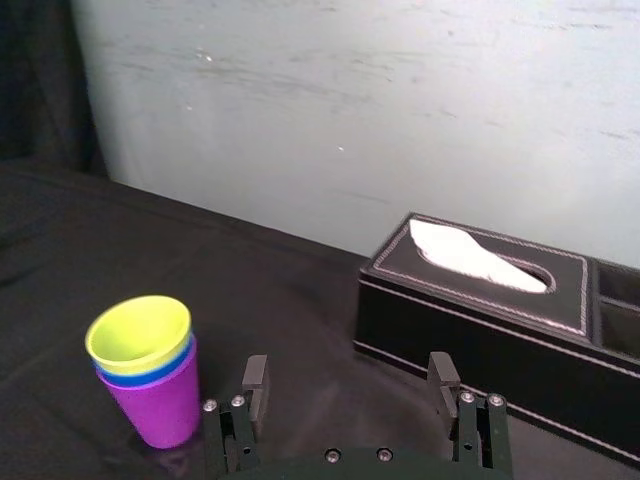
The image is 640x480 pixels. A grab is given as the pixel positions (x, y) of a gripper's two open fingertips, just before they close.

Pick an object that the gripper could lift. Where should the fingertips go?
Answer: [[81, 385], [210, 335]]

